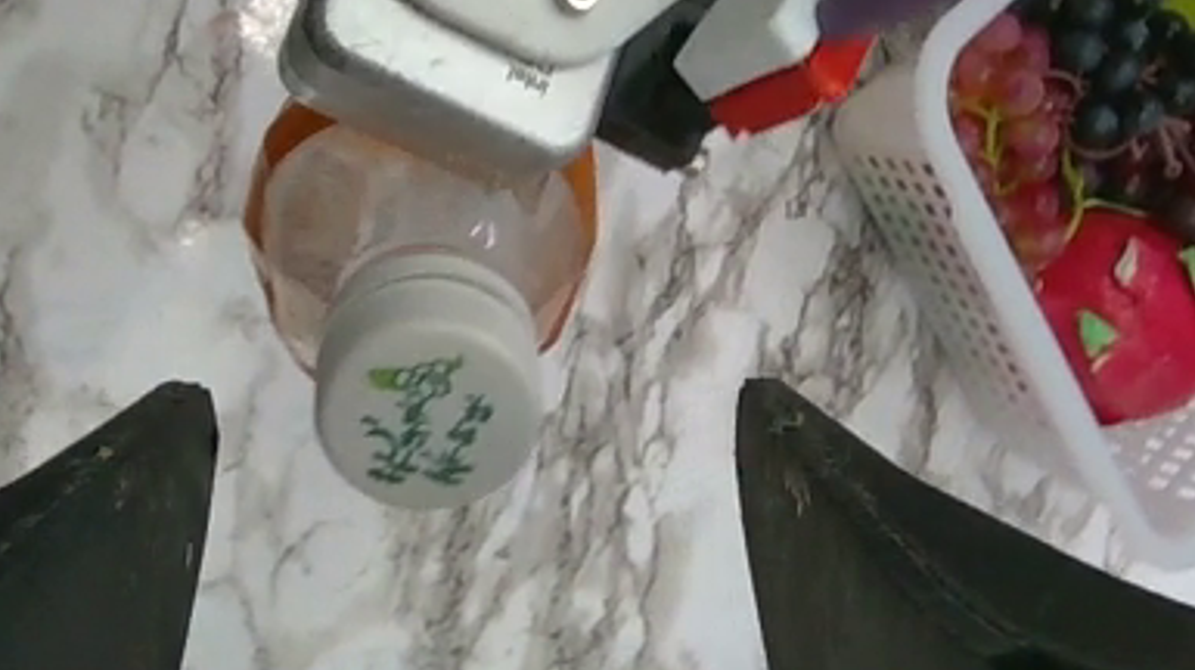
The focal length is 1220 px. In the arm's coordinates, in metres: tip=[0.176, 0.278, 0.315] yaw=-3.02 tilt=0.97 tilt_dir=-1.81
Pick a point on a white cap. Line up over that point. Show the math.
White cap: at (426, 370)
Spot straight below the gripper: (443, 405)
Error right in the picture ≈ -0.002 m
Error up in the picture ≈ 0.004 m
Picture right, in the arm's axes = (cos(yaw), sin(yaw)) = (cos(-3.02), sin(-3.02)) = (-0.993, -0.121)
Picture up, in the arm's axes = (-sin(yaw), cos(yaw)) = (0.121, -0.993)
Move = error right × picture right + error up × picture up = -0.002 × (-0.993, -0.121) + 0.004 × (0.121, -0.993) = (0.002, -0.004) m
New position = tip + move = (0.176, 0.278) + (0.002, -0.004) = (0.178, 0.274) m
Distance to move = √(0.002² + (-0.004)²) = 0.004 m
Lined up before moving (within 0.02 m)? 0.004 < 0.02, so yes
